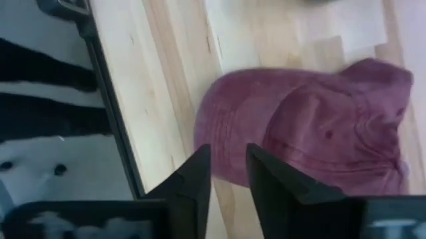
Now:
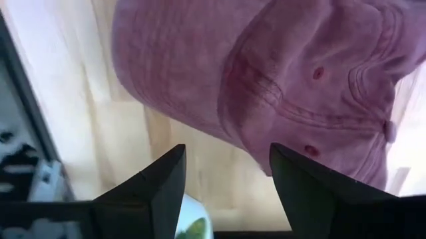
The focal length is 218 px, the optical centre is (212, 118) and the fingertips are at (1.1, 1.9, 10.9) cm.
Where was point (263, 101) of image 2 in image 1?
[291, 161]
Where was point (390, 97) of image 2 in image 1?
[395, 140]
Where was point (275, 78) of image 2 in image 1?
[294, 145]
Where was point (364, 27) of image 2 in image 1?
[343, 106]
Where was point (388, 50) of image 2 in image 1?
[366, 113]
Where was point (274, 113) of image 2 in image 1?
[301, 167]
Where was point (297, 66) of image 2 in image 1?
[310, 134]
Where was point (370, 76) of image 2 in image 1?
[372, 127]
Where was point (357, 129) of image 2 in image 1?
[372, 169]
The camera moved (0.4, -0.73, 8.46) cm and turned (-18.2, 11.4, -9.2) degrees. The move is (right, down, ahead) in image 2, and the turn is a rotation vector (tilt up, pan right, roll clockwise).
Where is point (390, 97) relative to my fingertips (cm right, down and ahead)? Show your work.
In image 1: (395, 140)
Lens distortion: small
Without the rotation = (395, 140) rotated by (18.2, -11.4, 9.2) degrees = (331, 94)
Shift in x = 331 - 390 = -59 px
Pixels from centre = 331 - 212 = 119 px
Depth = (focal length * move right - pixels from centre * move ahead) / shift = (218 * 0.4 - 119 * 8.46) / (-59) = (87.2 - 1006.74) / (-59) = -919.54 / (-59) = 15.6 cm
Right of the camera ≈ 12.9 cm
Down from the camera ≈ -1.5 cm
From the fingertips = (right, down, depth) - fingertips = (12.9, -1.5, 15.6) - (1.1, 1.9, 10.9) = (11.8, -3.4, 4.7) cm
If I closed now, would that point be between the fingertips? no
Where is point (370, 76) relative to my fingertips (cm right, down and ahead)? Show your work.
In image 1: (372, 127)
Lens distortion: small
Without the rotation = (372, 127) rotated by (18.2, -11.4, 9.2) degrees = (318, 80)
Shift in x = 318 - 370 = -52 px
Pixels from centre = 318 - 212 = 106 px
Depth = (focal length * move right - pixels from centre * move ahead) / shift = (218 * 0.4 - 106 * 8.46) / (-52) = (87.2 - 896.76) / (-52) = -809.56 / (-52) = 15.6 cm
Right of the camera ≈ 11.5 cm
Down from the camera ≈ -3.1 cm
From the fingertips = (right, down, depth) - fingertips = (11.5, -3.1, 15.6) - (1.1, 1.9, 10.9) = (10.4, -5.0, 4.7) cm
If I closed now, would that point be between the fingertips? no
